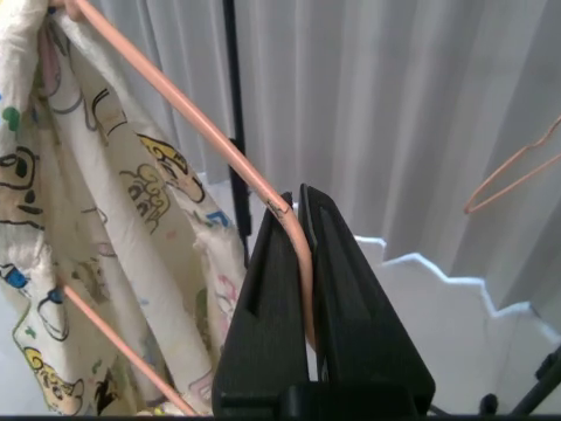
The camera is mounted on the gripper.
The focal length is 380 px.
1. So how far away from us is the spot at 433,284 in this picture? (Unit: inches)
The depth is 57.2in.
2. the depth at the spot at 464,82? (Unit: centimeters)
That's 106.0cm.
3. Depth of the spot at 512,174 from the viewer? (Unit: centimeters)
111.7cm.
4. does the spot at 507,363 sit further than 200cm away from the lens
no
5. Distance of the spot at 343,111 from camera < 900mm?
no
